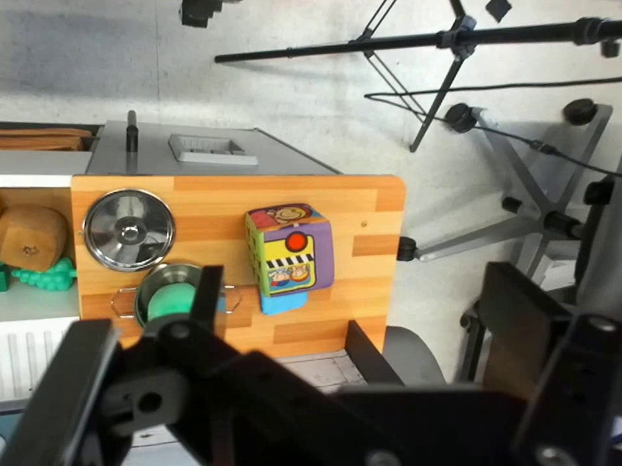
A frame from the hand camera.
Q1. Is there a chair leg in this image? Return a boolean.
A1. True

Q2. how far is the spot at pixel [370, 147] from the spot at pixel [78, 377] in real life
A2. 3.8 feet.

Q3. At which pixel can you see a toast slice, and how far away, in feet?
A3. This photo doesn't show any toast slice.

